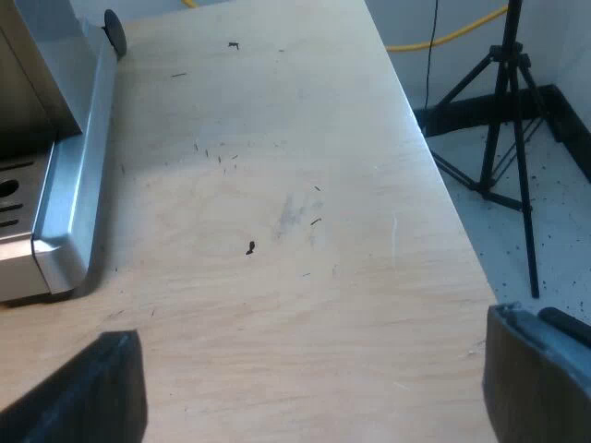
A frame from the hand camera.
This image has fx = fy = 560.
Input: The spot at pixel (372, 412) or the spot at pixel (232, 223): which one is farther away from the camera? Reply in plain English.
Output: The spot at pixel (232, 223) sits farther back.
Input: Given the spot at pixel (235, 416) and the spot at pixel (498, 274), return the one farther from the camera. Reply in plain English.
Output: The spot at pixel (498, 274) lies farther out.
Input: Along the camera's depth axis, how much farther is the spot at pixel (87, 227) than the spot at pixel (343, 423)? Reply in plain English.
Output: Depth difference is 0.087 m.
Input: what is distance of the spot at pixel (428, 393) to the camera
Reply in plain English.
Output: 0.346 m, roughly.
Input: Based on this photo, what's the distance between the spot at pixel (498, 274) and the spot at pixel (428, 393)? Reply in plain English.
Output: Straight line: 0.998 m.
